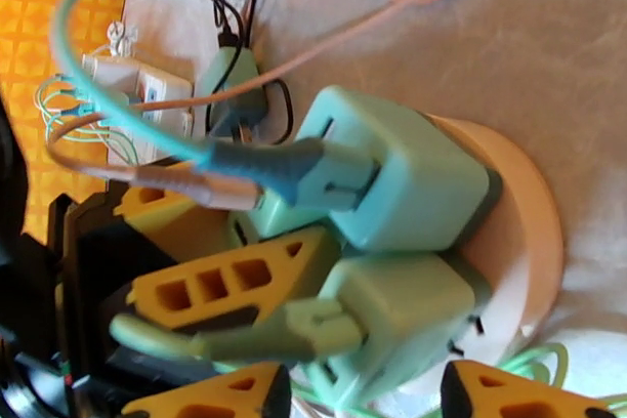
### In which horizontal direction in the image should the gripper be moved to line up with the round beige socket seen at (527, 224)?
right

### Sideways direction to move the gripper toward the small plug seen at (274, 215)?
left

